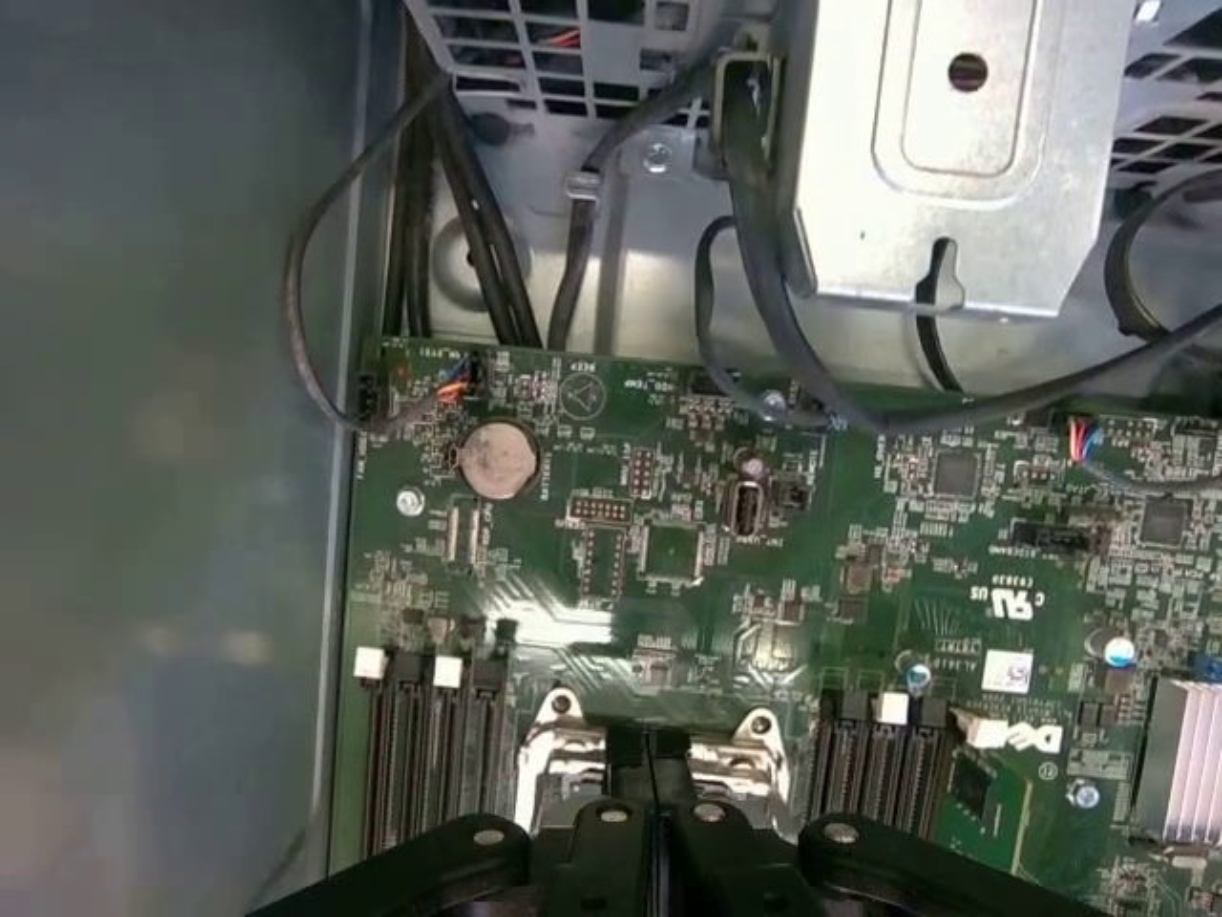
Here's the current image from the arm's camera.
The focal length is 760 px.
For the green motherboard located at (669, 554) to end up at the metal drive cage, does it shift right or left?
right
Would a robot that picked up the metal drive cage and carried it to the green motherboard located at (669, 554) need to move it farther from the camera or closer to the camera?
farther
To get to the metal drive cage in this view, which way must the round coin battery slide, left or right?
right
